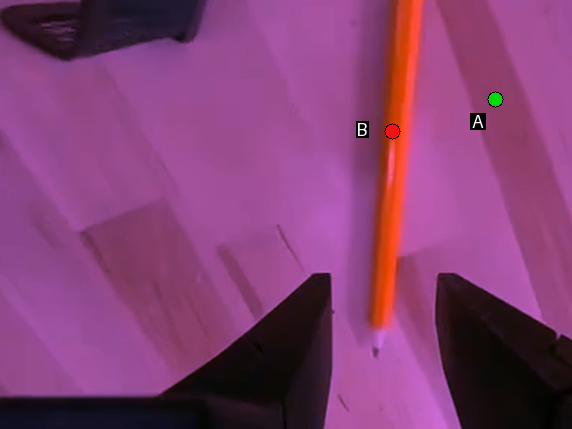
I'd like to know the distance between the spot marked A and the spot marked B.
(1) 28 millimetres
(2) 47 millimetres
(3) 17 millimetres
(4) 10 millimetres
(1)
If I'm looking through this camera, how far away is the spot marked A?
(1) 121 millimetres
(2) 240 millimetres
(1)
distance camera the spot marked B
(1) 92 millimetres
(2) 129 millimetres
(2)
